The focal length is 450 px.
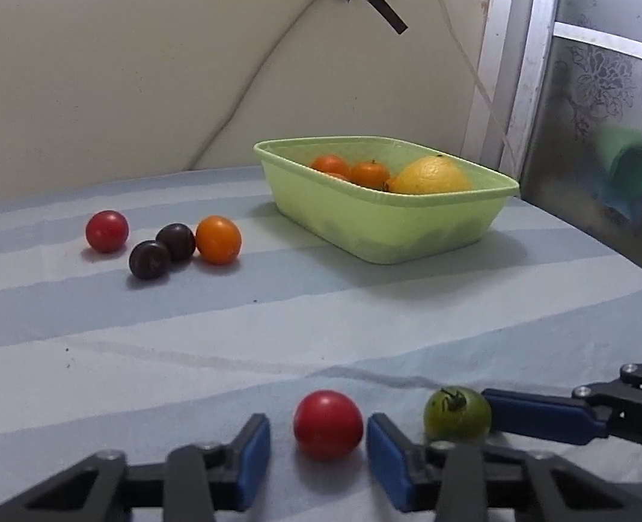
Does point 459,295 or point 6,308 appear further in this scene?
point 459,295

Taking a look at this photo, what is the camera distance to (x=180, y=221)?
1.123 ft

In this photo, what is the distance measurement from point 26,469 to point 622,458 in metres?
0.265

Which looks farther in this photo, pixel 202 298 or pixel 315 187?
pixel 315 187

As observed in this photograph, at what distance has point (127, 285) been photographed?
249 millimetres

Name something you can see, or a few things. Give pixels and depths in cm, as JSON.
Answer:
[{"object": "red tomato", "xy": [328, 424], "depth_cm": 14.6}, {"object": "striped tabletop", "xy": [12, 328], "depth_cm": 20.2}]

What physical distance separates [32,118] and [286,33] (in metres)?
0.302

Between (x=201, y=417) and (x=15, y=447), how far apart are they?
8.2cm

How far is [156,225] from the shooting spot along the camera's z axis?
1.089 ft

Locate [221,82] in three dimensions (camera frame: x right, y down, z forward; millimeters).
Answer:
(-113, -208, 483)

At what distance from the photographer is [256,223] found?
1.139 feet

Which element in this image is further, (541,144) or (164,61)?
(541,144)

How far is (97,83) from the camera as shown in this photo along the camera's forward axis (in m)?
0.417

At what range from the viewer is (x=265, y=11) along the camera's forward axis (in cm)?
46.2

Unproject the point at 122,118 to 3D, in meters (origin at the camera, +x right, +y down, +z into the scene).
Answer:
(-0.217, -0.163, 0.448)

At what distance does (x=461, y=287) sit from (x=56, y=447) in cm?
24.9

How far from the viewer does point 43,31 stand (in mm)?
359

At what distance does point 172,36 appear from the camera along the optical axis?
0.431 metres
